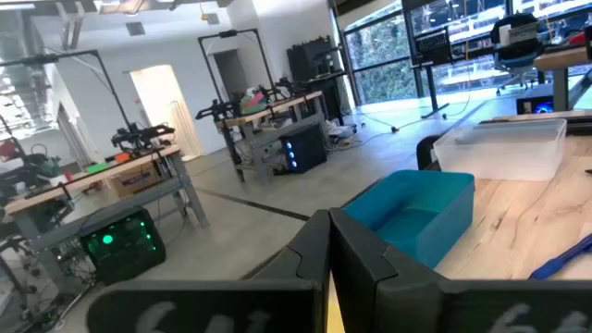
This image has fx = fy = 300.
Operator: Estimate depth: the point at (97,51). Round it.
Robot: The depth is 14 ft.
Operator: With the point at (96,223) as zero, what's the depth of the point at (462,82)? Round it.
Robot: Roughly 6 ft farther from the camera.
Operator: If you stretched a string from the point at (97,51) straight to the point at (335,21), how long would it be? Round it.
Robot: My estimate is 12 ft.
Operator: Depth reading at the point at (380,87)? Round it.
Robot: The camera is 16 ft from the point at (380,87).
Operator: Where along the depth axis is the point at (335,21), counting from the camera? Round it.
Robot: Somewhere near 17 ft.
Operator: What's the length of the vector from the point at (96,223) to the point at (402,25)? Round it.
Robot: Around 14 ft, point to point.
